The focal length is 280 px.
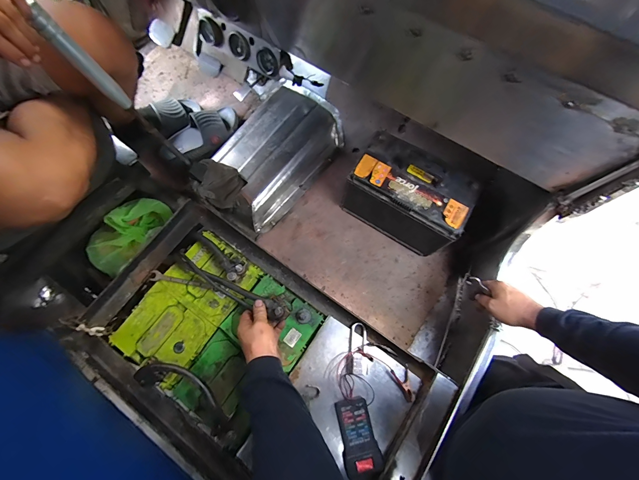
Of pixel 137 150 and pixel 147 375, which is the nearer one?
pixel 147 375

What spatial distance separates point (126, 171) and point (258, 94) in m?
0.49

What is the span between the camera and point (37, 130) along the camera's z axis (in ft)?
1.48

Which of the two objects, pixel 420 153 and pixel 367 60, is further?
pixel 420 153

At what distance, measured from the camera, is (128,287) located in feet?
1.96

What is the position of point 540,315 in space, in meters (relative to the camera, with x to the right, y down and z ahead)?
(0.390, 0.132, 0.492)

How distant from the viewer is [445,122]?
0.49m

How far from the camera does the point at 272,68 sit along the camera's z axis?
622mm

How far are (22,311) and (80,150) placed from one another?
517mm

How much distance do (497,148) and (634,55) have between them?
23.2cm

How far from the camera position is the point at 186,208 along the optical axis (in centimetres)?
62.7

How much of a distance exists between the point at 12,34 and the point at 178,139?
518mm

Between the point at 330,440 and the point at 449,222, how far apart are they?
50.9 centimetres

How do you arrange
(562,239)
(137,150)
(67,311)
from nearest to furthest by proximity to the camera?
(67,311) < (137,150) < (562,239)

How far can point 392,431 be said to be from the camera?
524 mm

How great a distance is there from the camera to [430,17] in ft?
1.17

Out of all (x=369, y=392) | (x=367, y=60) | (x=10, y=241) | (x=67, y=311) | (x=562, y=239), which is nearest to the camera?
(x=367, y=60)

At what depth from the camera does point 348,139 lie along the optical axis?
0.87m

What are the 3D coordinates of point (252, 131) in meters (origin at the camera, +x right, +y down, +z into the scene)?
(-0.205, -0.332, 0.853)

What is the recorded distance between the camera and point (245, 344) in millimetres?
486

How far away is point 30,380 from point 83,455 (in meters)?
0.13

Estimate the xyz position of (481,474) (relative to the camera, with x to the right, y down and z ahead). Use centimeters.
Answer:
(22.9, 32.9, 39.3)

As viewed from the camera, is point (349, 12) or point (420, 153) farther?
point (420, 153)
